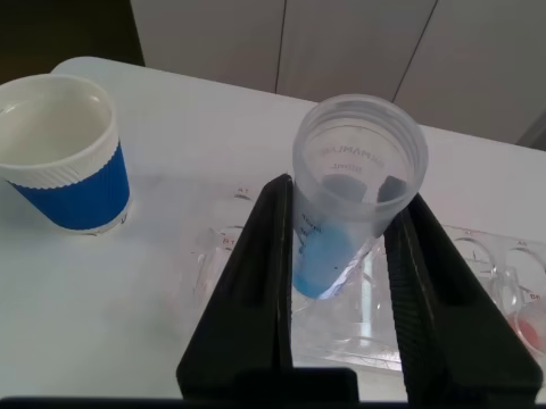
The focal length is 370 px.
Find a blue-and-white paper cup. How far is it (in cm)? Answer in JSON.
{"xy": [38, 125], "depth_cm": 21.8}
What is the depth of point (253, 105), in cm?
37.3
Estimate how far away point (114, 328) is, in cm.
23.8
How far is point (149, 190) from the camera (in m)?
0.30
